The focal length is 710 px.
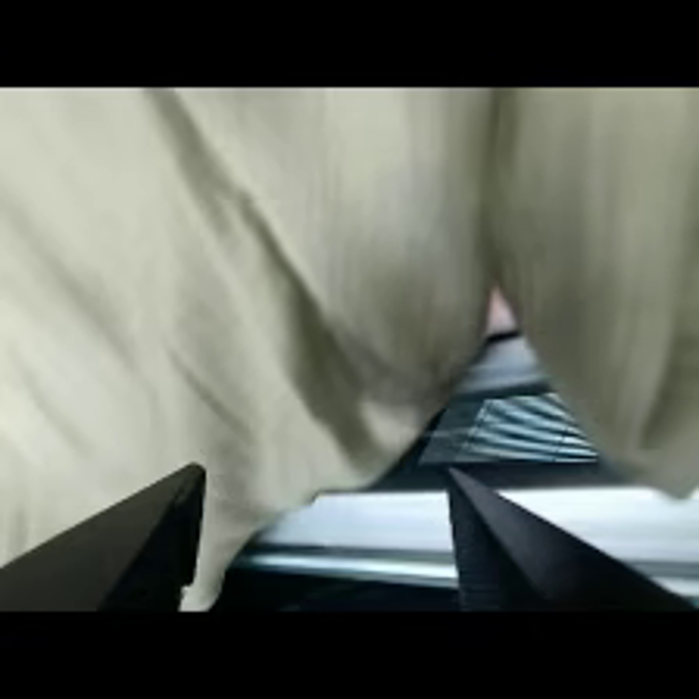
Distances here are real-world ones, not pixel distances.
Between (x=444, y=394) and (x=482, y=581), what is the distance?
0.057 m

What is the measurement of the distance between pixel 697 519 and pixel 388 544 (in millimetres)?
97

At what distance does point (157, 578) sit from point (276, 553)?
14.9cm

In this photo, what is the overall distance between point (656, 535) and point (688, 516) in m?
0.011

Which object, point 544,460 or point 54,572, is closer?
point 54,572

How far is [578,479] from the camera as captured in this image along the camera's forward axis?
7.10 inches

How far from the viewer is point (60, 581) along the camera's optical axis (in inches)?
4.16

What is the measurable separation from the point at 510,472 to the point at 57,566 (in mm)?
123

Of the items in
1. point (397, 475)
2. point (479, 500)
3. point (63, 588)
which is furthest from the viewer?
point (397, 475)

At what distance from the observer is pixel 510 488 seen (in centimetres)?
19.4

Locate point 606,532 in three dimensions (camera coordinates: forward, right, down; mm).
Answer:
(188, 80, 38)

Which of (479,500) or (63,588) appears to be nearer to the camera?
(63,588)

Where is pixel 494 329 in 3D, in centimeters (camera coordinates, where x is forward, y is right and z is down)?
(16.4, 4.4, -1.4)

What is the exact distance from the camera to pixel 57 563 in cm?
11.2

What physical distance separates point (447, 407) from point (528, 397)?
23 millimetres

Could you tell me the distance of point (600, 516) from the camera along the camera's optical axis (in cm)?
18.6

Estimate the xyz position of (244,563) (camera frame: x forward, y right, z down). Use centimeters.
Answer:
(29.7, -2.4, 7.3)

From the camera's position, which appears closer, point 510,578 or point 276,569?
point 510,578

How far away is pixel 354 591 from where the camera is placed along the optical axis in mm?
269

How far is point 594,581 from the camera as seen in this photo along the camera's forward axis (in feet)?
0.355

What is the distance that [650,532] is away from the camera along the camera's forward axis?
0.182 m

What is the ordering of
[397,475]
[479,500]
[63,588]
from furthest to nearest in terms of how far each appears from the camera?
1. [397,475]
2. [479,500]
3. [63,588]

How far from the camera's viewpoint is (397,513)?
22.6 centimetres
